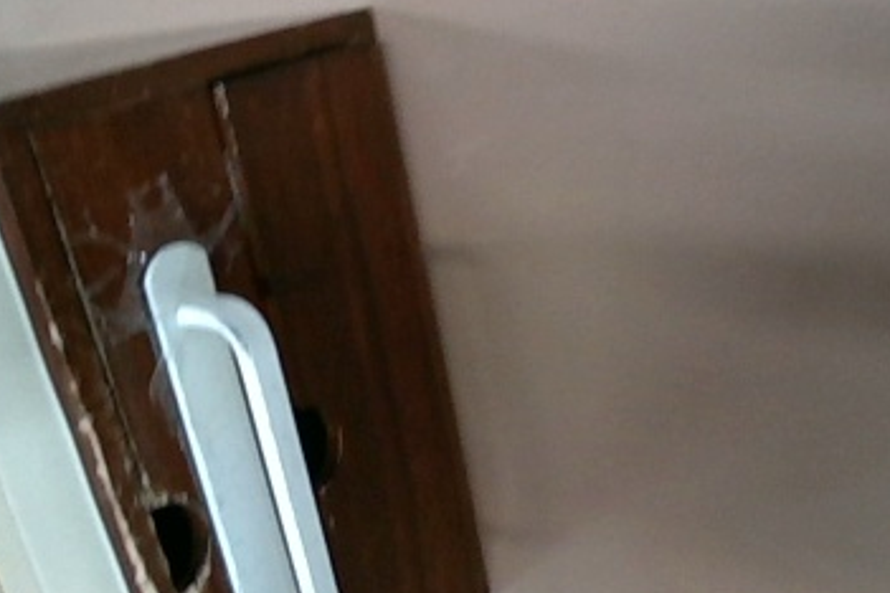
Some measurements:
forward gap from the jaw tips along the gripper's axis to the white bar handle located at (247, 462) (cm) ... 22
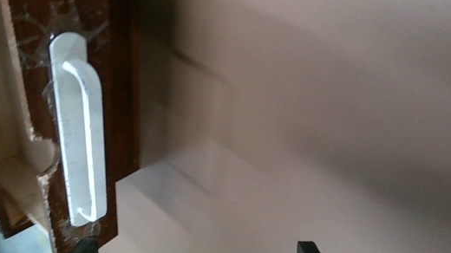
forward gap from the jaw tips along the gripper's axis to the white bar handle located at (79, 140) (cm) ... 14
